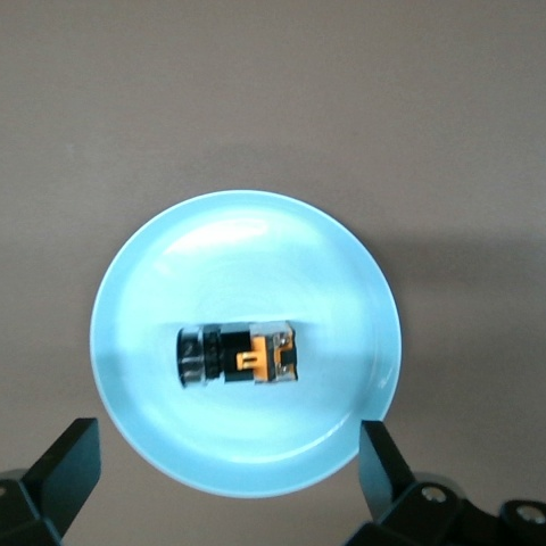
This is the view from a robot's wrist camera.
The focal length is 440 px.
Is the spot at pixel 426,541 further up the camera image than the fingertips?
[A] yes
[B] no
[B] no
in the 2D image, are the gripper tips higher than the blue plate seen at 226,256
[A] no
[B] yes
[A] no
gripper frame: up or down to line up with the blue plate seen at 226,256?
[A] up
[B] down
[A] up
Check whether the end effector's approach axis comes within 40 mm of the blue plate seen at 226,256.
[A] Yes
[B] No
[B] No
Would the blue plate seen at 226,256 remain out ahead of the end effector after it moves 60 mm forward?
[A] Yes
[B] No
[A] Yes
